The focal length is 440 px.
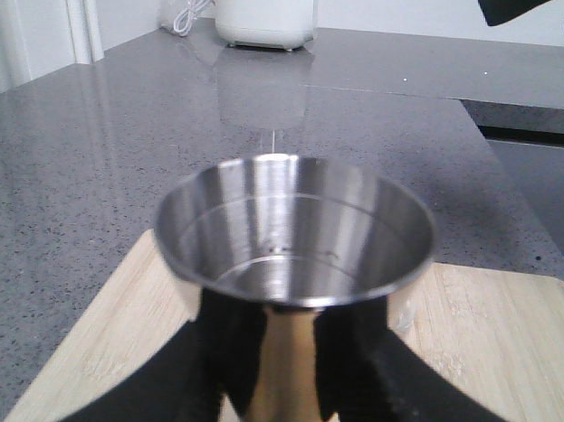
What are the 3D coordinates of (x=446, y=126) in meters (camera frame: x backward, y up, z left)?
(-0.580, 0.111, -0.215)

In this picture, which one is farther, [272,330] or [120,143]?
[120,143]

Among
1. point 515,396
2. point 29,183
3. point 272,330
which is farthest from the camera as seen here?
point 29,183

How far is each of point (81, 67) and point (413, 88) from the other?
53.7 centimetres

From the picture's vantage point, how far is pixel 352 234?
0.092 meters

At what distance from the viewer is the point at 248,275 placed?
0.341 ft

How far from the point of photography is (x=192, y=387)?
0.071 meters

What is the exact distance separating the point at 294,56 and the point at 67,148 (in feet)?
1.790

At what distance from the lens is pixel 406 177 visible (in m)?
0.443

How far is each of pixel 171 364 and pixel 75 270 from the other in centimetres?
24.8

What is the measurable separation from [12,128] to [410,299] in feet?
1.480

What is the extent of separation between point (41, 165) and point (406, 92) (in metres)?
0.532

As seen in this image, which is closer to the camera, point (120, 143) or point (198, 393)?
point (198, 393)

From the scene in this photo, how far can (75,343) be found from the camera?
0.225 metres

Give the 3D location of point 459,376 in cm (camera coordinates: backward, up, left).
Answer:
(-22.2, -8.0, -8.6)

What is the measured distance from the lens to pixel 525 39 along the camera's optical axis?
1144 millimetres

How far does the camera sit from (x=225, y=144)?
1.601 ft

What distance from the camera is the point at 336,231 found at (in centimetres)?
9.4

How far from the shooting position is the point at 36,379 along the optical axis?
0.207m

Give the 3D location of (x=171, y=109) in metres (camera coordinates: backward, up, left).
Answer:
(-0.570, 0.130, 0.142)

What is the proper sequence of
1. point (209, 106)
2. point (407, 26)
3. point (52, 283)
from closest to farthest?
point (52, 283), point (209, 106), point (407, 26)

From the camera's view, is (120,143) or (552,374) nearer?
(552,374)

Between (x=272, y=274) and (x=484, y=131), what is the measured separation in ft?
2.326
